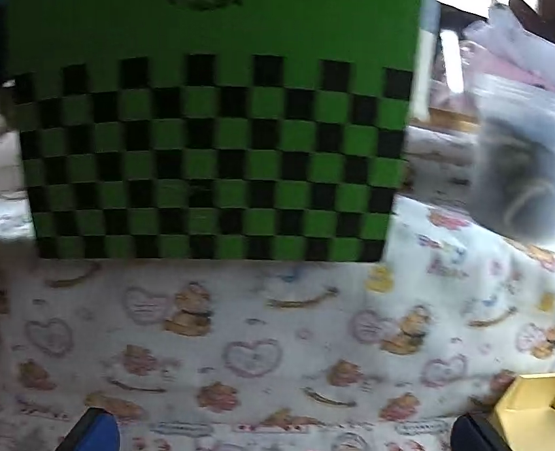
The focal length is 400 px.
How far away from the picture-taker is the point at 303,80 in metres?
0.154

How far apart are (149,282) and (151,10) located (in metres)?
0.140

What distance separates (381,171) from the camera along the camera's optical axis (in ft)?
0.567

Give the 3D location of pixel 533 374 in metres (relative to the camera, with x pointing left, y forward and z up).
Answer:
(-0.208, 0.260, -0.111)

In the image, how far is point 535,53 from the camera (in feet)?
1.189

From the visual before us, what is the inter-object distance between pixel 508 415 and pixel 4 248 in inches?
15.17

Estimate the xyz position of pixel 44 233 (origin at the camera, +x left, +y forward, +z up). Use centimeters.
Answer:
(11.4, 17.3, 0.0)

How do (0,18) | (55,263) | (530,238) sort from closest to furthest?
(0,18) < (55,263) < (530,238)

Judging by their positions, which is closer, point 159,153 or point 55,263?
point 159,153

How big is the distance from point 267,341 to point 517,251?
0.168m

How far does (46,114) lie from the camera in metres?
0.150

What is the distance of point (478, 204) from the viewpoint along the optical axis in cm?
26.2

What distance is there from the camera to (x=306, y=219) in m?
0.180

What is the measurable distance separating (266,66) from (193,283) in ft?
0.393

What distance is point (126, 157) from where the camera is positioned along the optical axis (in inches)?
6.38

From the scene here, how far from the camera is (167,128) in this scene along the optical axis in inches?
6.24

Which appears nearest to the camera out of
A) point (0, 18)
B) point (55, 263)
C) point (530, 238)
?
point (0, 18)

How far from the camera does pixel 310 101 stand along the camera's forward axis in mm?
158

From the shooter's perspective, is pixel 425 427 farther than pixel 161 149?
Yes

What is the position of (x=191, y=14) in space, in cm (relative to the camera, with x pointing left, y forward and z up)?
(3.3, 14.0, 8.4)

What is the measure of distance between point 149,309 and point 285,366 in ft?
0.302

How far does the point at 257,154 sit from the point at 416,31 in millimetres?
86
